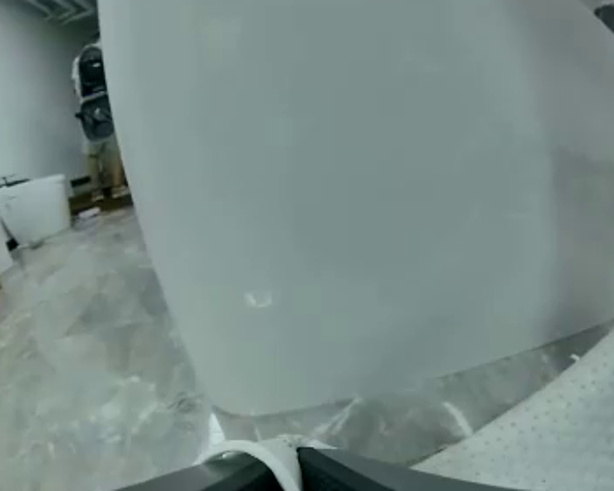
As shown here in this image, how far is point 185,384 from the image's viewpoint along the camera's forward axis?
14.42 inches

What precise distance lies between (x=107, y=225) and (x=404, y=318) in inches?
79.60

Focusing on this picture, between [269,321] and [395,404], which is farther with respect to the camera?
[395,404]

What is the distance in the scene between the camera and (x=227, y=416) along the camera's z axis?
0.312 m

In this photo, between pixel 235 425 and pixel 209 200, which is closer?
pixel 209 200

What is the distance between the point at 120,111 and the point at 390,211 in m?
0.262

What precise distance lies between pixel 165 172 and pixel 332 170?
0.140 meters

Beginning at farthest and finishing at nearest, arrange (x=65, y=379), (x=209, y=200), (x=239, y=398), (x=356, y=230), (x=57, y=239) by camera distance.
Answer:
(x=57, y=239), (x=65, y=379), (x=239, y=398), (x=356, y=230), (x=209, y=200)

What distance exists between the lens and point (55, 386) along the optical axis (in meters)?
0.340

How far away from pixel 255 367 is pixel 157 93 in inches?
11.60

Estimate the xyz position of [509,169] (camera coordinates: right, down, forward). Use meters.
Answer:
(0.228, -0.098, 0.273)

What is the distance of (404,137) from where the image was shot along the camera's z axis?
235mm

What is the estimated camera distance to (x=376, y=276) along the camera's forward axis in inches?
11.34

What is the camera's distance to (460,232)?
291 millimetres

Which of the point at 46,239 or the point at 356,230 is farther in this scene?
the point at 46,239

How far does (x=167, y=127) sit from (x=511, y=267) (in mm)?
437

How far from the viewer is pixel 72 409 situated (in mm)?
297

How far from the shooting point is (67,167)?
267.6 centimetres

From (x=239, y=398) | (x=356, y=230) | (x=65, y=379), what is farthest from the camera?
(x=65, y=379)

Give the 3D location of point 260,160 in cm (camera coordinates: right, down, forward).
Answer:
(-3.6, -6.9, 21.6)

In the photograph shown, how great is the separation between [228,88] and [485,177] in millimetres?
262

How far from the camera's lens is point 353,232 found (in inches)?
10.22

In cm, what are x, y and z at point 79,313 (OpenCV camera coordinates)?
(-64.8, 15.5, 59.1)
